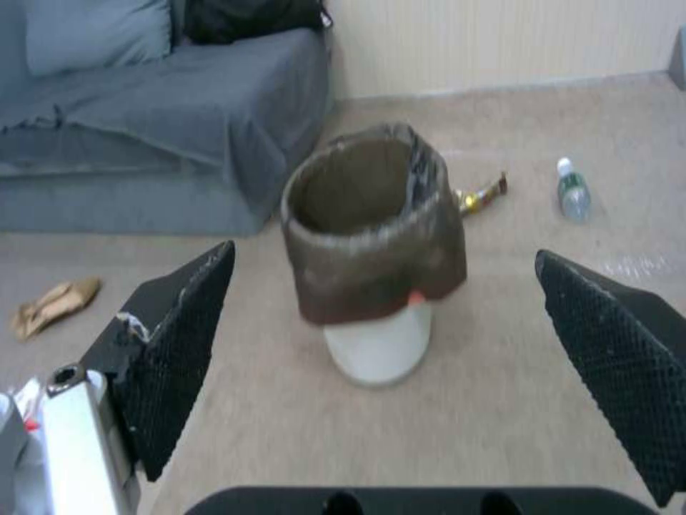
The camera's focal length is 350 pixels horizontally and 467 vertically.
- What depth does the camera see the bin at (x=375, y=272) at (centimeters)?
- 48.0 centimetres.
- Which is the closer of the two, the spot at pixel (x=499, y=33) or the spot at pixel (x=517, y=437)?
- The spot at pixel (x=517, y=437).
- The spot at pixel (x=214, y=149) — depth (centimeters)?
- 86.4 centimetres.
